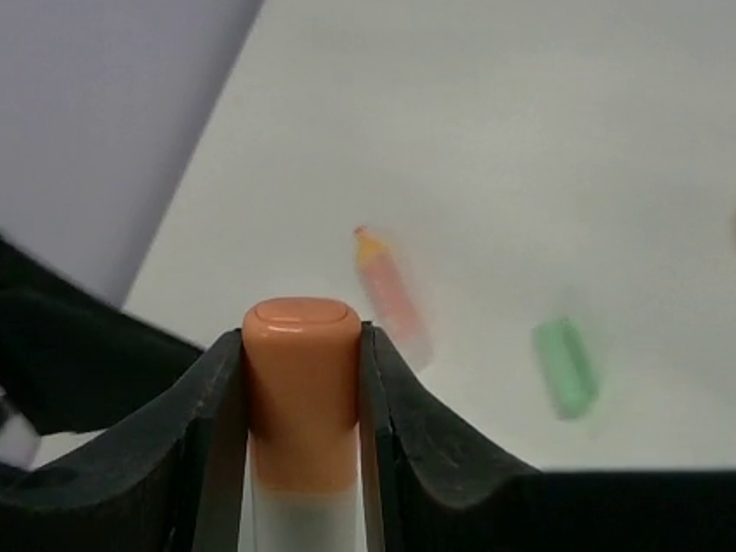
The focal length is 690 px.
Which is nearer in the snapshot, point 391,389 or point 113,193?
point 391,389

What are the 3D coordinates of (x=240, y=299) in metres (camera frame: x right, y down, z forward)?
(-0.094, 0.017, 0.501)

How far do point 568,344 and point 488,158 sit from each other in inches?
4.98

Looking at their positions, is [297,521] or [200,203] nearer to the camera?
[297,521]

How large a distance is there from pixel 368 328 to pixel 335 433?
0.023m

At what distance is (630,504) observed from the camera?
3.4cm

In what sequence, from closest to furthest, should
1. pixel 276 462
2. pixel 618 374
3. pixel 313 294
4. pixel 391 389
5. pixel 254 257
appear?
pixel 391 389
pixel 276 462
pixel 618 374
pixel 313 294
pixel 254 257

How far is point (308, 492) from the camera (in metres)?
0.148

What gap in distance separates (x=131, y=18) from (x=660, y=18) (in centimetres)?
41.7

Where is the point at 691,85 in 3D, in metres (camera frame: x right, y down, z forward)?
(0.152, -0.089, 0.326)

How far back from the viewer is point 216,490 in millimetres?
96

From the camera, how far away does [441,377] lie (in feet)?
1.208

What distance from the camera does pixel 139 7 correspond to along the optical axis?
1.845 feet

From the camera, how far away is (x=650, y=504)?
0.112 ft

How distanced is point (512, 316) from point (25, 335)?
233mm

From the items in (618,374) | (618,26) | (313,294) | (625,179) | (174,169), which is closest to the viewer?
(618,374)

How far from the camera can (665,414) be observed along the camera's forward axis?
11.49 inches

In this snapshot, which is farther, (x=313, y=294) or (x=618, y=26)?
(x=313, y=294)

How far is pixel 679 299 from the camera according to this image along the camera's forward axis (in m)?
0.301

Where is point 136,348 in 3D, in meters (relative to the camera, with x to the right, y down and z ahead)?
(-0.066, 0.020, 0.191)

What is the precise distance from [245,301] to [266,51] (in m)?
0.230

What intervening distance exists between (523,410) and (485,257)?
8.5cm

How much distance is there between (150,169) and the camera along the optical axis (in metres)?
0.617
